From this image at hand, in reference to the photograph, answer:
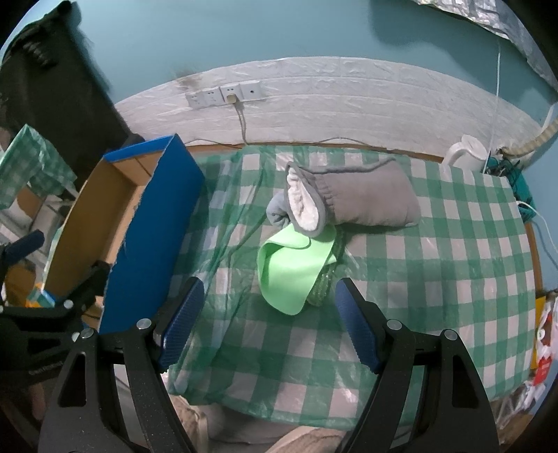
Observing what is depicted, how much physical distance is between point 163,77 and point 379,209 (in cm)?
94.4

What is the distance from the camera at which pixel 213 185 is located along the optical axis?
35.5 centimetres

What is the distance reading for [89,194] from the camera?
1.046ft

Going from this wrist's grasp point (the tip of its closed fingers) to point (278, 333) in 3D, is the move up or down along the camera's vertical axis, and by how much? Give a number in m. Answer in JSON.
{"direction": "down", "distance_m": 0.092}

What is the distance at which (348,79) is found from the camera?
56.7cm

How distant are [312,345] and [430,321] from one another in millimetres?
160

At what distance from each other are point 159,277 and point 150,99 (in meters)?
0.935

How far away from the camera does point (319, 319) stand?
0.238 m

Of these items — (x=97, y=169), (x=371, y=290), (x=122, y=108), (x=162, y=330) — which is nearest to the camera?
(x=162, y=330)

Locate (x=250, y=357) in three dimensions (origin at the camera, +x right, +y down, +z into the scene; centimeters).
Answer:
(-2.3, 15.6, 22.0)

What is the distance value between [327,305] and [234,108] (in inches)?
32.27

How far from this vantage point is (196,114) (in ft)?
2.757

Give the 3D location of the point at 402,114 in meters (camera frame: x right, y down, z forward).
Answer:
(0.489, -0.408, 0.604)

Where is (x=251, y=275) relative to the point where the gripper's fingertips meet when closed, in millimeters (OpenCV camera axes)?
(-25, 28, 143)

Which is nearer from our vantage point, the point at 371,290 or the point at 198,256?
the point at 371,290

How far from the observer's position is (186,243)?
31.6 cm

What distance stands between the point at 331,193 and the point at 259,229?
4.75 inches

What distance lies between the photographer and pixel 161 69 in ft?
2.068

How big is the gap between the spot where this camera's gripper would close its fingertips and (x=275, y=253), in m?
0.138

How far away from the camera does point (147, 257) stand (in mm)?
241

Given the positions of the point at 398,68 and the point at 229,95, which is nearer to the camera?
the point at 398,68

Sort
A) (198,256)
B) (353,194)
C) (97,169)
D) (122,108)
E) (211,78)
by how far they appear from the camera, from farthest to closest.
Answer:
(122,108), (211,78), (97,169), (198,256), (353,194)

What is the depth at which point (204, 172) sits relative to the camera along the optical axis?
0.381 meters

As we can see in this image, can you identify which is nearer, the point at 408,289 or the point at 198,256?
the point at 408,289

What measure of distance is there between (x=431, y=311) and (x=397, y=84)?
69.3 cm

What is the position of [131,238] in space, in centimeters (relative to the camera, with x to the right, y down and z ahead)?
(-16.0, 1.5, 21.3)

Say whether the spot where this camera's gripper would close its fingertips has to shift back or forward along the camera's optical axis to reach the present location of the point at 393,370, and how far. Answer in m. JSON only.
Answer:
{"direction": "back", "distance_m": 0.081}
